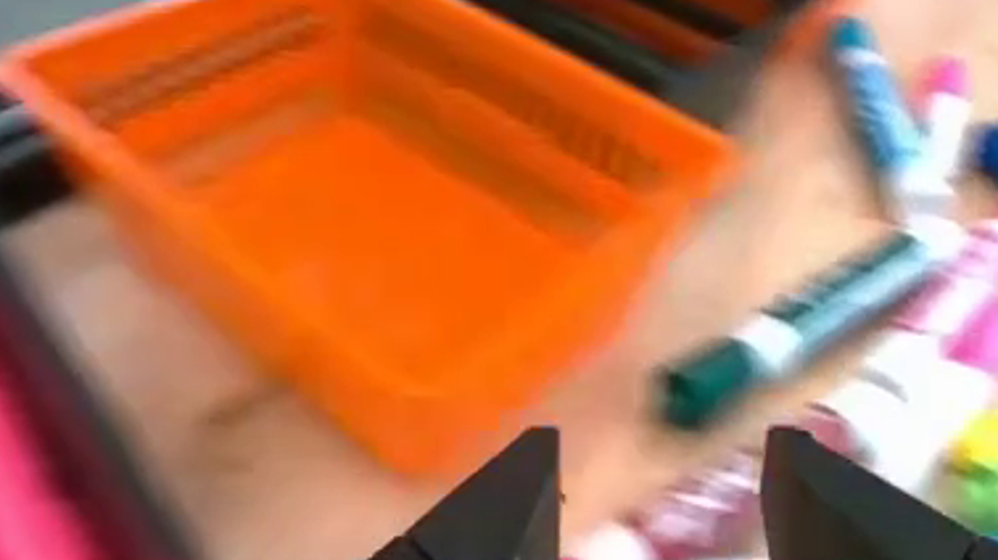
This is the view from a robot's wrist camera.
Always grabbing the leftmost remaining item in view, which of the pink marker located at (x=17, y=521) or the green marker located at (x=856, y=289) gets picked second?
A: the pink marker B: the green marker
B
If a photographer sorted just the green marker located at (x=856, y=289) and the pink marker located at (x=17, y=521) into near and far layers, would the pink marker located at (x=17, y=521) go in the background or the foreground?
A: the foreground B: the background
A
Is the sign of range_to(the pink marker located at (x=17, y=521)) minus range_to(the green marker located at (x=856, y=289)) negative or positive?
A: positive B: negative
B
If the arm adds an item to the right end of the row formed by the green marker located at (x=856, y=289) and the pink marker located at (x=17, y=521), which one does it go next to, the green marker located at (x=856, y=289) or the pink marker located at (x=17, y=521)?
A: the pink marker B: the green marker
B
